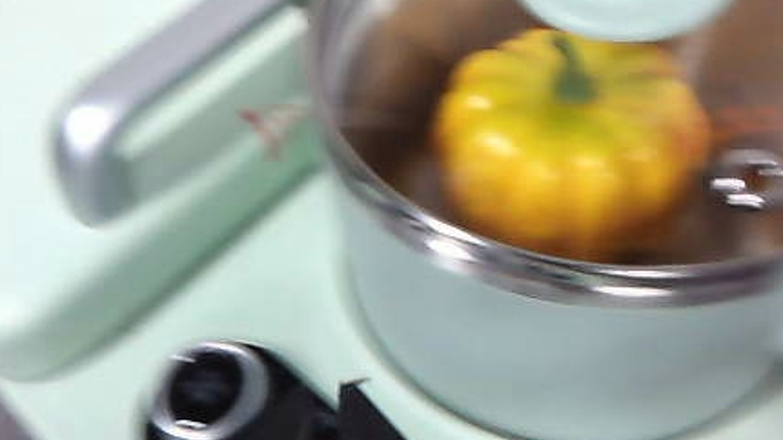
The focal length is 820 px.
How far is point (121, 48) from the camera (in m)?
0.324
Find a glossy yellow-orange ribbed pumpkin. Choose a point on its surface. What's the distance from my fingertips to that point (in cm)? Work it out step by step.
Where the fingertips would meet: pixel (328, 414), depth: about 12.3 cm
Glossy yellow-orange ribbed pumpkin: pixel (572, 148), depth: about 24.3 cm
Ahead = object depth - fingertip depth = 24.3 - 12.3 = 12.0 cm
Right of the fingertips: about 7.3 cm
Down from the fingertips: about -5.0 cm
Straight-line distance = sqrt(ahead^2 + right^2 + down^2) = sqrt(12.0^2 + 7.3^2 + (-5.0)^2) = 14.9 cm
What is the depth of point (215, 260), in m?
0.294
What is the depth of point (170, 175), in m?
0.277
